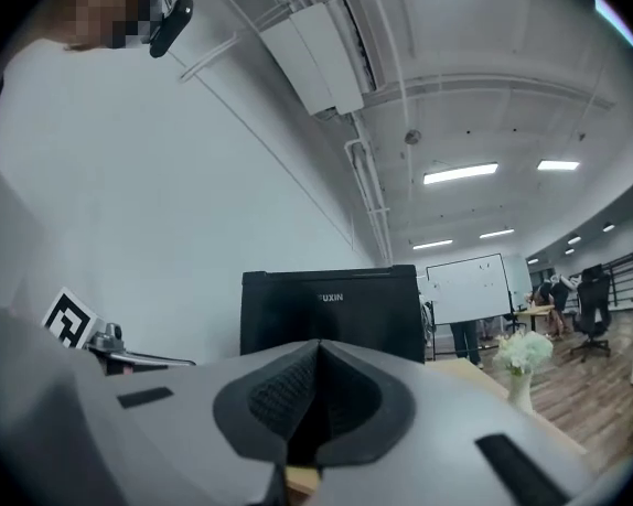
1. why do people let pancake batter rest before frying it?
resting lets the flour soak up the liquid and the gluten relax, so the pancakes come out more tender.
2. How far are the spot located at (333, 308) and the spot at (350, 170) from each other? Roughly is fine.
3.2 metres
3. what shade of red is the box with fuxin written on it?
black
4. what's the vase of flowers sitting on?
on a light-coloured table
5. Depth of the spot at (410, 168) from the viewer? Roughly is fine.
2.1 metres
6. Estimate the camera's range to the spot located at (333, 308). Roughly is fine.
0.3 metres
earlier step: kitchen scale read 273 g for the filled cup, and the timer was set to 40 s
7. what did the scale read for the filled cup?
the scale read 273 g for the filled cup.
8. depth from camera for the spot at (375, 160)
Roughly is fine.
2.8 metres
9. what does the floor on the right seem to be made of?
wood
